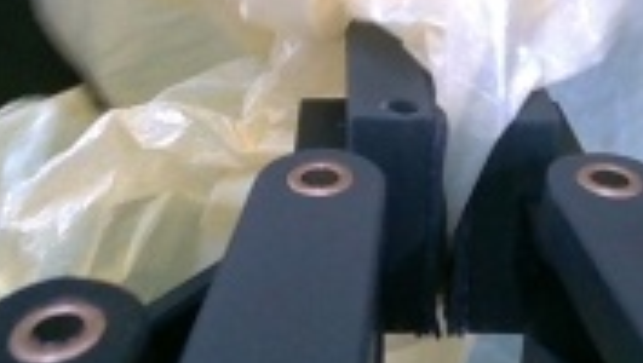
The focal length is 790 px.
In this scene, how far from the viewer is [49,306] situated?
0.225 feet

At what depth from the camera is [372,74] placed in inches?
3.91

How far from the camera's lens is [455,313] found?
9.8 centimetres

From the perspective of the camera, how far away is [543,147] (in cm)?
9.5

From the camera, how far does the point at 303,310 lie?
0.211ft

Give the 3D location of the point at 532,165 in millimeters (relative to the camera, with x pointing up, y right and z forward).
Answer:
(2, 26, 95)

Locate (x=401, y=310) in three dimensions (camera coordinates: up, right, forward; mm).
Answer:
(-15, 10, 95)

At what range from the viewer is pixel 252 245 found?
7.3 centimetres

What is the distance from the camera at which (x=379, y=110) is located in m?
0.091

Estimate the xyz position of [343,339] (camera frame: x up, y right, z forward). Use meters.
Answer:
(-0.012, 0.002, 0.061)

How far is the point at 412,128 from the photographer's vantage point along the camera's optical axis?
9.0cm

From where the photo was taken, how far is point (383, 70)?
100 mm
